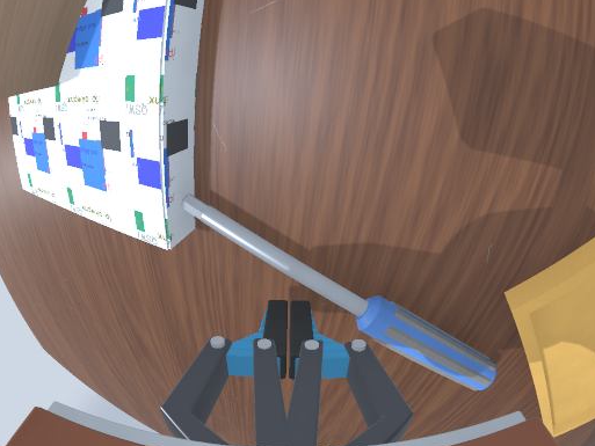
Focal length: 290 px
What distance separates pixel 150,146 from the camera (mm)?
Approximately 89 mm.
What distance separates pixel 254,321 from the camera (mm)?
Approximately 142 mm.
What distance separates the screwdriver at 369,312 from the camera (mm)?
Approximately 102 mm.
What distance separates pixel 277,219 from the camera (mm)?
Approximately 111 mm.
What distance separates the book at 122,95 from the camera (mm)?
Approximately 82 mm.
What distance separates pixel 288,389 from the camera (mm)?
Approximately 165 mm.
